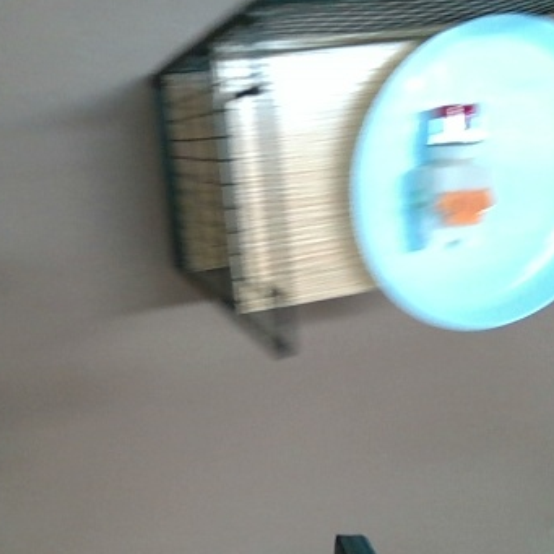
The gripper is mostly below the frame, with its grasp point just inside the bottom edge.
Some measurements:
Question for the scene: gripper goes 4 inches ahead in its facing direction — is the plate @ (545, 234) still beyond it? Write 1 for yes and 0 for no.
1

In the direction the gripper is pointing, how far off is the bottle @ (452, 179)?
8.0 inches

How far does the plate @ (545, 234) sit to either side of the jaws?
9.4 inches right

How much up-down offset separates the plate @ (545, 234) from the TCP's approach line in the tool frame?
3.6 inches up

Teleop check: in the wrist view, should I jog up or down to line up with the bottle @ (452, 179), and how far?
4.8 inches up

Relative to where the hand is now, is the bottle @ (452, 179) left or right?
Right

